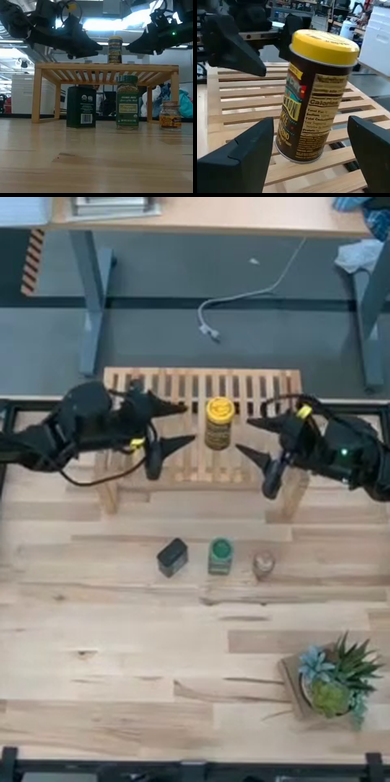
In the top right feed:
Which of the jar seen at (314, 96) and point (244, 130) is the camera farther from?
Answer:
point (244, 130)
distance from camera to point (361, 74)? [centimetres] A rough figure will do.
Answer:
329
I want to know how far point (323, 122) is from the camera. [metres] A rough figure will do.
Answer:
0.14
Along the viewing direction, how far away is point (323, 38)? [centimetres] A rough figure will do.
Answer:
12
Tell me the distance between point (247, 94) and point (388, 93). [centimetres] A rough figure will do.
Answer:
302
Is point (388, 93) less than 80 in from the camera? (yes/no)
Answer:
No
